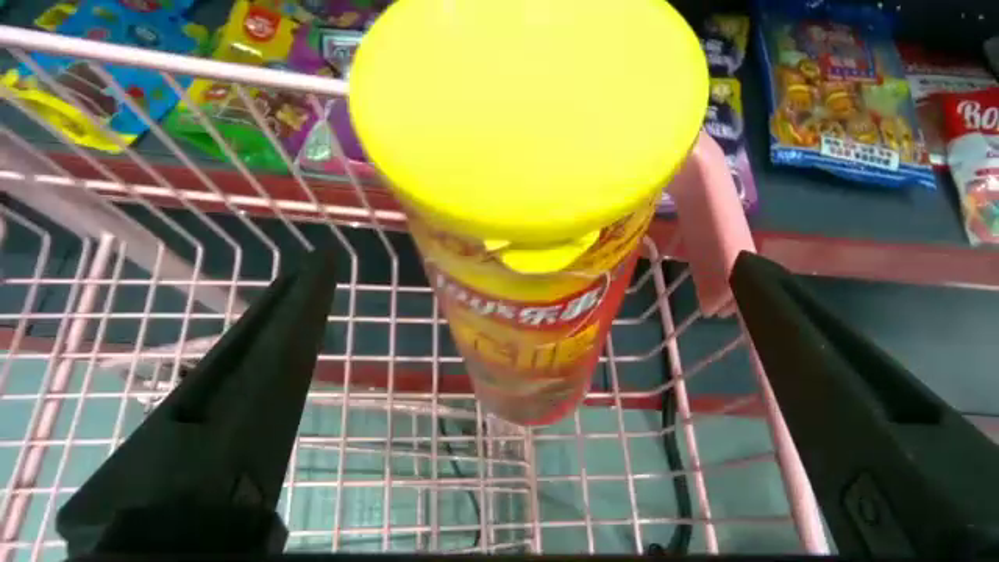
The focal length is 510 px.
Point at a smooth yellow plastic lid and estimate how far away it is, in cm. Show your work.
Position in the image: (528, 100)
Edges: (353, 121), (700, 121)
Apparent size = 700 - 353 = 347 px
Actual size ≈ 6.6 cm
Distance = focal length × actual size / apparent size = 510 × 6.6 / 347 = 9.7 cm
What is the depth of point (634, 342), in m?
0.90
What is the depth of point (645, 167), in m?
0.09
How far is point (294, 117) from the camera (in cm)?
45.5
